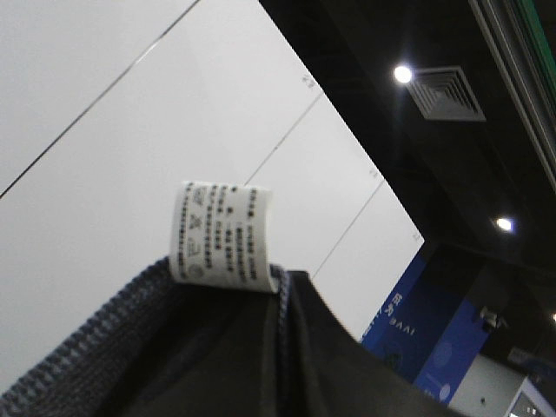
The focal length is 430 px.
- For my lab report, what is the width of the white tag in m?
- 0.022 metres
